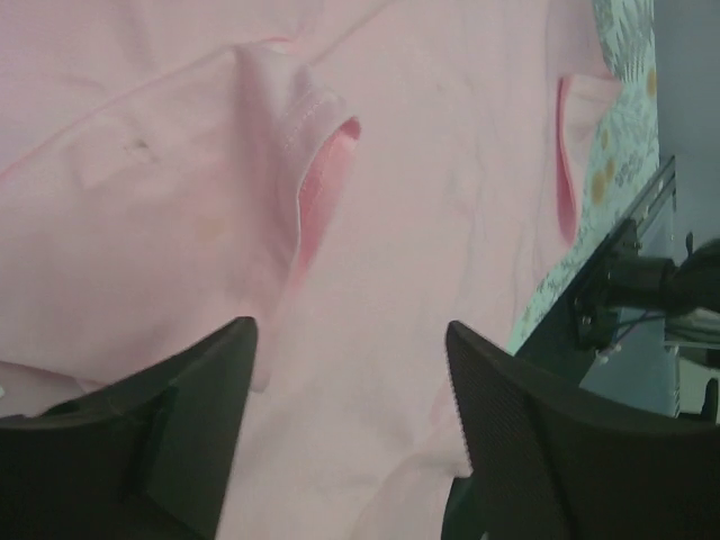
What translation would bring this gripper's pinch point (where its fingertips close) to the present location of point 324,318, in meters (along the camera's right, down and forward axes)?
(-0.013, 0.006, 0.091)

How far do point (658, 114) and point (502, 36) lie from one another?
0.461 m

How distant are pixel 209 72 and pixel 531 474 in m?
0.184

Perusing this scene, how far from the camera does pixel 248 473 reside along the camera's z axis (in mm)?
218

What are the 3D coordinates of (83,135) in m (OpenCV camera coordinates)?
(-0.096, -0.050, 0.156)

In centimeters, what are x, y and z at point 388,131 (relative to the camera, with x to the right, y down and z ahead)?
(2.2, -8.4, 25.8)

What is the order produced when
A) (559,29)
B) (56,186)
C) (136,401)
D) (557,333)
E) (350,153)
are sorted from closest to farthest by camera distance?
(136,401), (56,186), (350,153), (559,29), (557,333)

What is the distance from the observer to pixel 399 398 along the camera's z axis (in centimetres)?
29.1

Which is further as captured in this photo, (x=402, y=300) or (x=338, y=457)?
(x=402, y=300)

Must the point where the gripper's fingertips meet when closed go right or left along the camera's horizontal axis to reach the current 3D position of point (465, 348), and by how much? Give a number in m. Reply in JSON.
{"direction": "right", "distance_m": 0.032}

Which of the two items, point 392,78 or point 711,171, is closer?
point 392,78

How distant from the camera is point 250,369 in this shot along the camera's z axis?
143mm

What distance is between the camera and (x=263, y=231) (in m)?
0.208

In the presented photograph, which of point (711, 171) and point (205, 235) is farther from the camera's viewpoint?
point (711, 171)

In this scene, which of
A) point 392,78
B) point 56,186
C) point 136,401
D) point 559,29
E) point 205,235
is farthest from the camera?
point 559,29

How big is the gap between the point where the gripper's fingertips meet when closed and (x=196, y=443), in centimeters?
6.6

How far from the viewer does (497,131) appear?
33.7cm

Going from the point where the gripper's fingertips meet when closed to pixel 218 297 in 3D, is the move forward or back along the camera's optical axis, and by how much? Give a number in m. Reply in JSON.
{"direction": "forward", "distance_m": 0.047}

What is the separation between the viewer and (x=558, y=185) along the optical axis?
0.417 metres

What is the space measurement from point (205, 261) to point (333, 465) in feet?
0.471

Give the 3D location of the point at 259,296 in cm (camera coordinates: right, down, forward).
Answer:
(-4.4, 1.1, 21.1)

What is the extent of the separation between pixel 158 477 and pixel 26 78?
0.142 metres

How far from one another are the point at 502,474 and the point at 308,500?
0.187m

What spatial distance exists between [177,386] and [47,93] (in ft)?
0.408

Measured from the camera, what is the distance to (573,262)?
1.511ft

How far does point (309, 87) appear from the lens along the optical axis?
20.6 cm

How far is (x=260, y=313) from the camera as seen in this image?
21.3 cm
